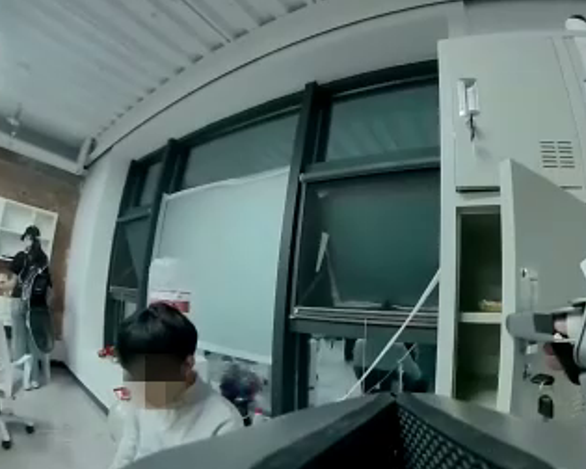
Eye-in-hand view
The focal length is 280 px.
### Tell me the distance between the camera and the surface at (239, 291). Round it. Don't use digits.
One hundred ninety-two centimetres

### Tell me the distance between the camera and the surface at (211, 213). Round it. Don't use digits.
Two hundred thirty-two centimetres

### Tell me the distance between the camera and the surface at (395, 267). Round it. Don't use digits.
One hundred thirty-seven centimetres

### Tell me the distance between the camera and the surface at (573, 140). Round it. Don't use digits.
Thirty-five centimetres

